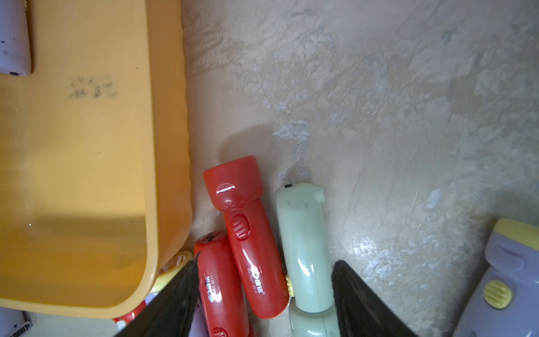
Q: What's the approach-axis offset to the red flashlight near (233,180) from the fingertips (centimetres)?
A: 6.0 cm ahead.
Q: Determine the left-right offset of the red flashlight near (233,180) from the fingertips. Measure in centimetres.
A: Should be 2.6 cm left.
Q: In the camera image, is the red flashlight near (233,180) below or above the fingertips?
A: The red flashlight near (233,180) appears above the fingertips in the camera image.
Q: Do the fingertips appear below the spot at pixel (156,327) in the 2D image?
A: No.
